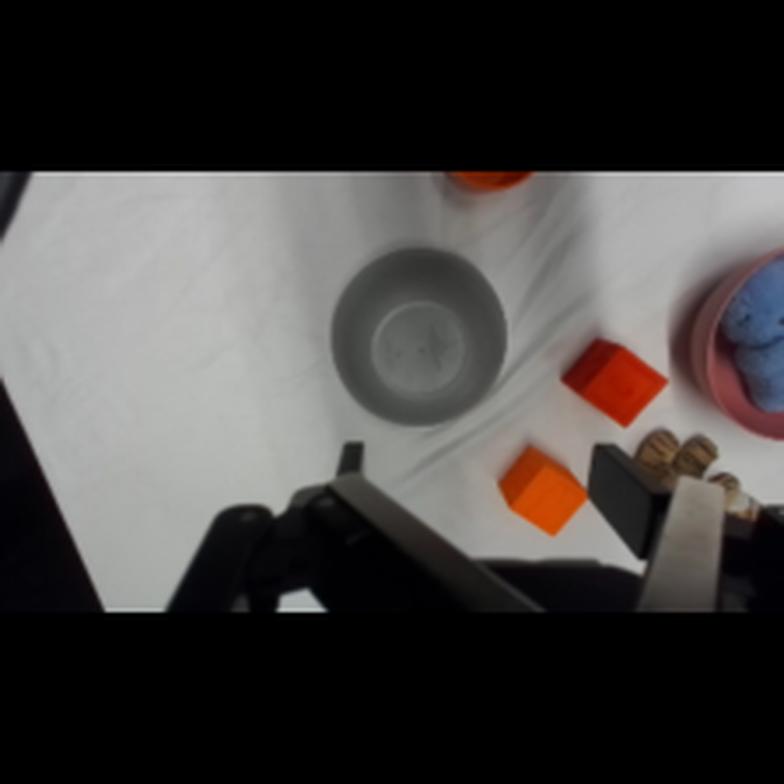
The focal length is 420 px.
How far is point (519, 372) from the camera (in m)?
0.434
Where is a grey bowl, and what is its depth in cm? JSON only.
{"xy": [418, 337], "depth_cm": 36.5}
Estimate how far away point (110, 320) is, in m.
0.427
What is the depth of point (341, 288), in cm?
41.6
